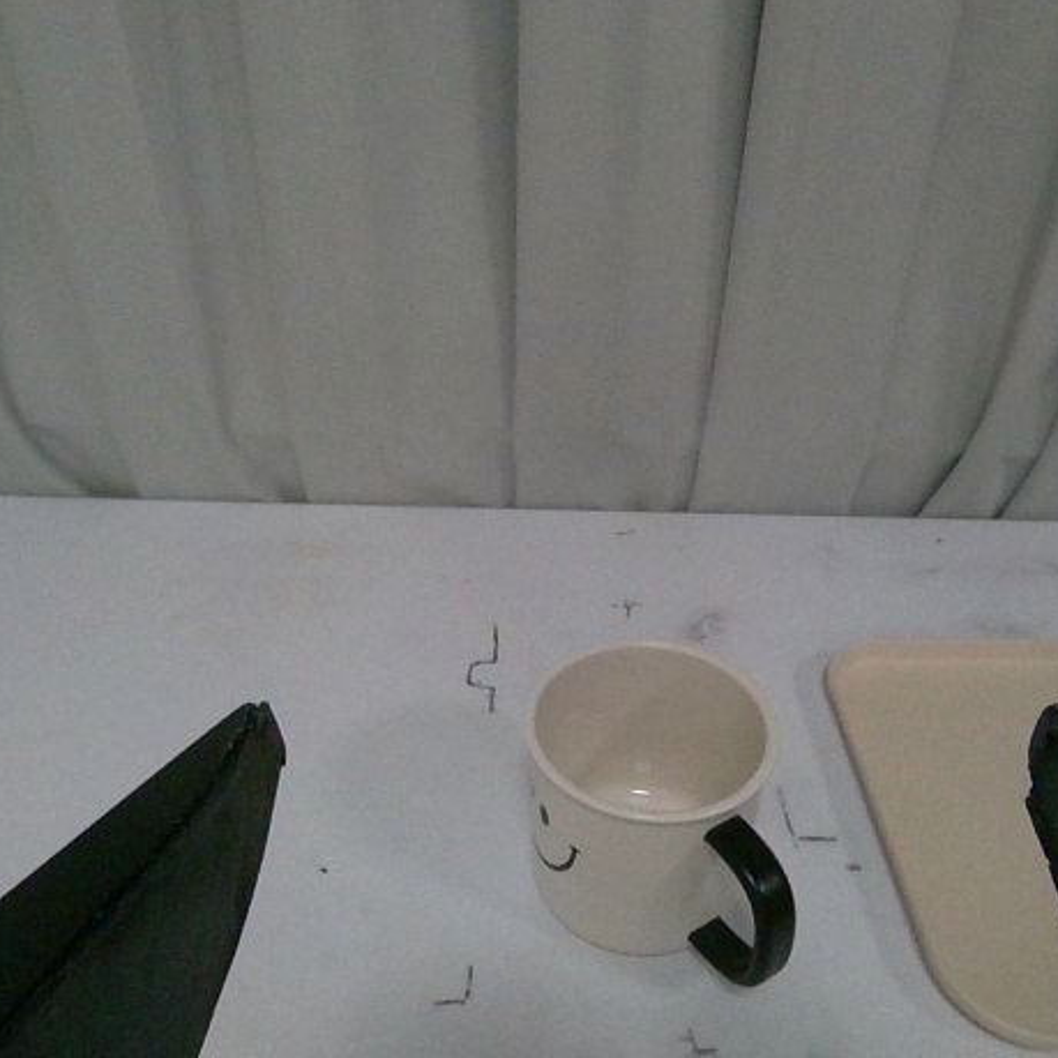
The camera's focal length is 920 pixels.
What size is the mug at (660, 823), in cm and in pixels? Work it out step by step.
Actual span ≈ 11.7 cm
Edge pixels: (651, 645), (667, 953)
Span in the image = √((667 − 651)² + (953 − 645)²) = 308 px
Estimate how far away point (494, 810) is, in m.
0.410
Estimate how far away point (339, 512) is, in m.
0.626
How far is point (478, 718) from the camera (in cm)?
46.0
